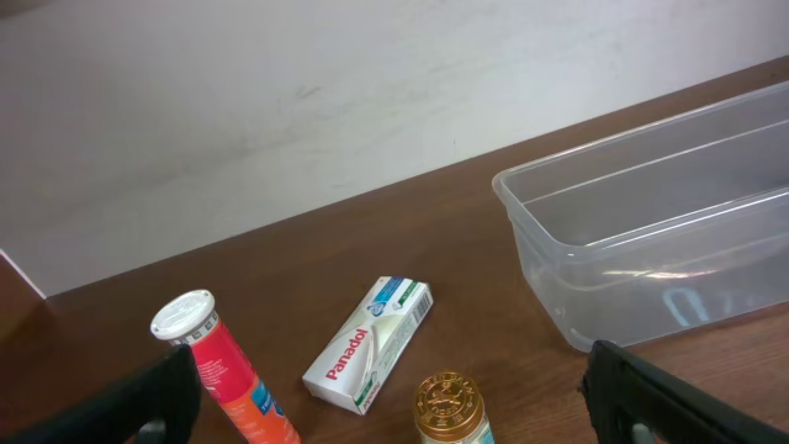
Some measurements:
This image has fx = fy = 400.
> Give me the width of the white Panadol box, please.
5 cm
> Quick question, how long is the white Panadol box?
12 cm
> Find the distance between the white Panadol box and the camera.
29 cm
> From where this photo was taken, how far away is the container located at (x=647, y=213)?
36 cm
